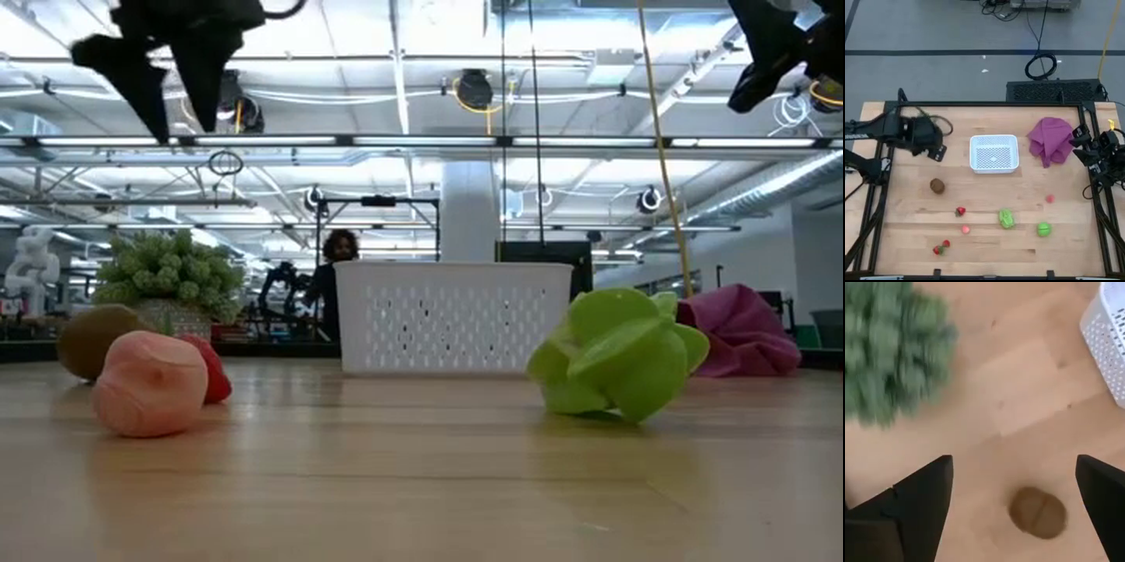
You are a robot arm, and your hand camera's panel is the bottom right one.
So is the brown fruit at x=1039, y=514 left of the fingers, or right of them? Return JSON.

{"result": "right"}

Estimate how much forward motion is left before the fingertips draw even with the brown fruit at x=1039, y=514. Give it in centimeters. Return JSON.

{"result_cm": 15.5}

